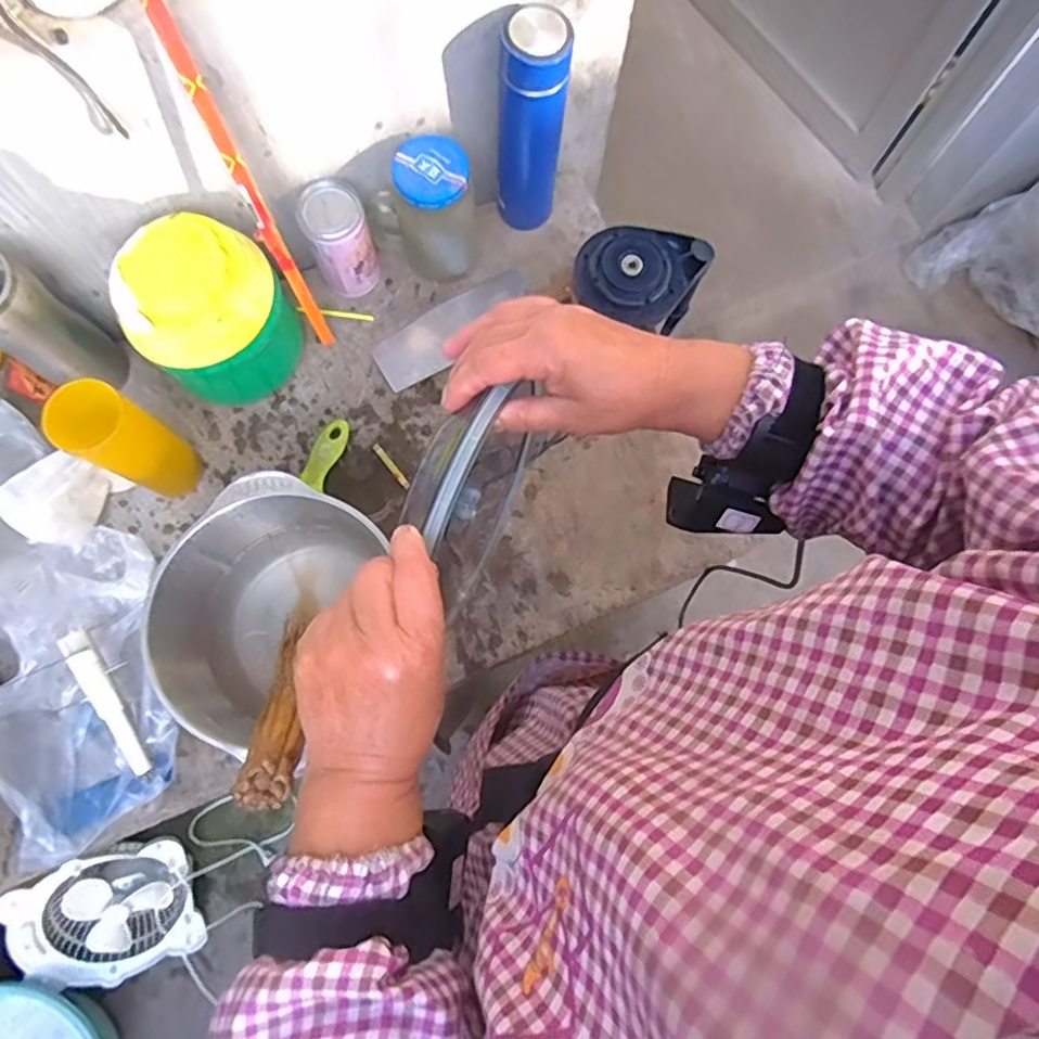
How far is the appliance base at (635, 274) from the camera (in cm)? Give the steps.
Edge pixels: (578, 251), (694, 292)
Physical size ≈ 12.0 cm
Size in the image = √((694 - 578)² + (292 - 251)²) = 123 px
Focal length ≈ 670 px
Distance = focal length · physical size / size in the image = 670 · 12.0 / 123 = 65.4 cm
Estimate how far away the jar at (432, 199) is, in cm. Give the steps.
Edge pixels: (427, 134), (442, 282)
Physical size ≈ 16.1 cm
Size in the image = √((442 - 427)² + (282 - 134)²) = 149 px
Distance = focal length · physical size / size in the image = 670 · 16.1 / 149 = 72.4 cm
